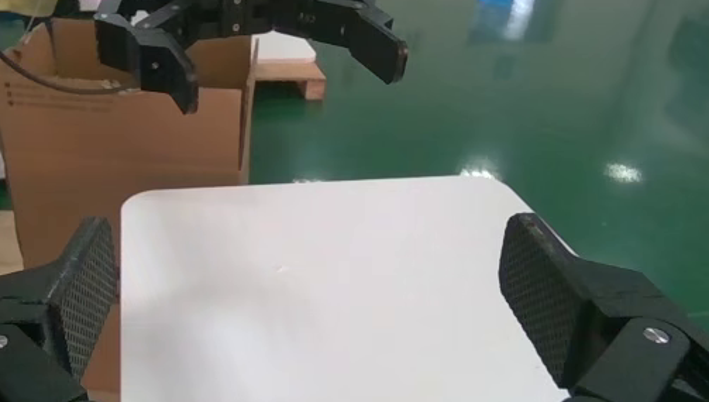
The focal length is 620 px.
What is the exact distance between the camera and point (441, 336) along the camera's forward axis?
68.1 centimetres

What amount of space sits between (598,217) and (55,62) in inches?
73.31

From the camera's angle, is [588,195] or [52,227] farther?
[588,195]

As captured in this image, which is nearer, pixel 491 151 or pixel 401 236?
pixel 401 236

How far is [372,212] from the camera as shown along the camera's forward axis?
85.6cm

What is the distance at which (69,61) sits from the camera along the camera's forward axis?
1.113 meters

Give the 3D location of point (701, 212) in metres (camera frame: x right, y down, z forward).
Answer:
(1.232, 0.041, 2.374)

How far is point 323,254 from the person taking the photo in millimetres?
766

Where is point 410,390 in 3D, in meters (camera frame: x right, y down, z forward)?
(0.053, 0.185, 0.614)

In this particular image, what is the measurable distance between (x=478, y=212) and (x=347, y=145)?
5.523 feet

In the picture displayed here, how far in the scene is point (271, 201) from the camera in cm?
84.5

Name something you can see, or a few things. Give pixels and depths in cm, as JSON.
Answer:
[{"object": "large cardboard carton", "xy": [97, 137], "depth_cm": 91.0}]

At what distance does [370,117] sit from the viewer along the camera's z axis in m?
2.787

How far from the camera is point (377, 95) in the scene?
117.24 inches

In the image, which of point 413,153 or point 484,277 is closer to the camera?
point 484,277

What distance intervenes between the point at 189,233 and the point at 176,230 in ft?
0.057

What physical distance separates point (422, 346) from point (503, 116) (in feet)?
7.767

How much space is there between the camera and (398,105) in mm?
2898
